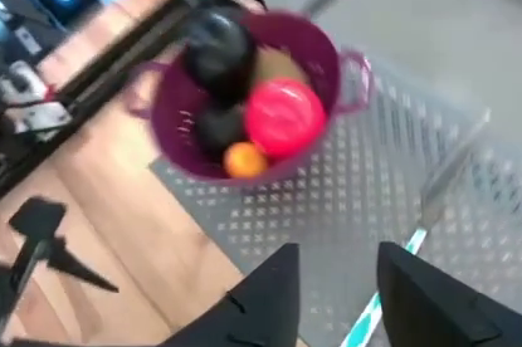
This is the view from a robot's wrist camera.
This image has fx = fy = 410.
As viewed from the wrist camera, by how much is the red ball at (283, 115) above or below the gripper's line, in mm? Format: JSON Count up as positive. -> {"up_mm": 11}
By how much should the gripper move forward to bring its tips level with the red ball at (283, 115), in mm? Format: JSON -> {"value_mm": 180}
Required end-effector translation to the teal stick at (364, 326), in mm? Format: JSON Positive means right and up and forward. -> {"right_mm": 29, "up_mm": -130, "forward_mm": 142}
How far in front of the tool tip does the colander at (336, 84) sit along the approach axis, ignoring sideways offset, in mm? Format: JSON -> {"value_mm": 209}
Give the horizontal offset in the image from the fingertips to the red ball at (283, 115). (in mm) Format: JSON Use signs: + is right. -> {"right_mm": -27}
